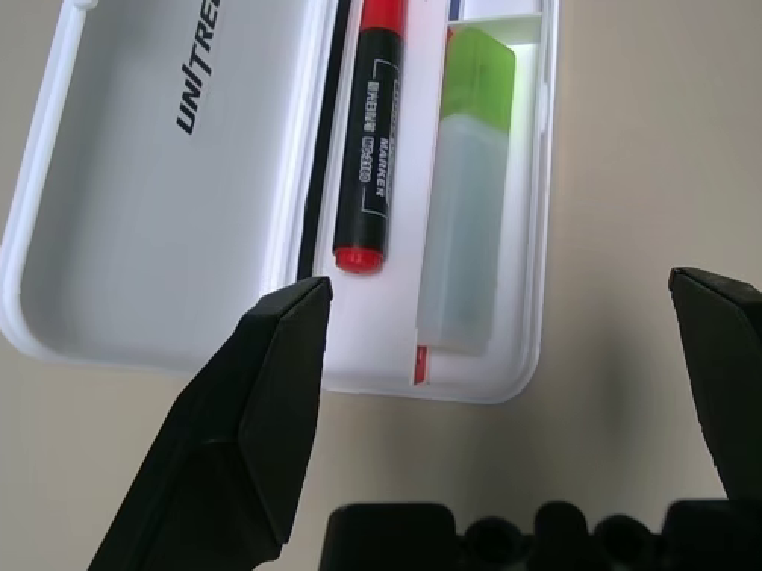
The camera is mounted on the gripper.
the green highlighter seen at (x=453, y=321) depth (millimetres) ... 193
the case seen at (x=174, y=200) depth (millimetres) ... 179
the red marker seen at (x=376, y=84) depth (millimetres) ... 222
distance from the red marker seen at (x=376, y=84) to the green highlighter seen at (x=453, y=321) (millimetres) ... 95
the green highlighter seen at (x=453, y=321) width across (millimetres) ... 26
the green highlighter seen at (x=453, y=321) length estimate (millimetres) ... 114
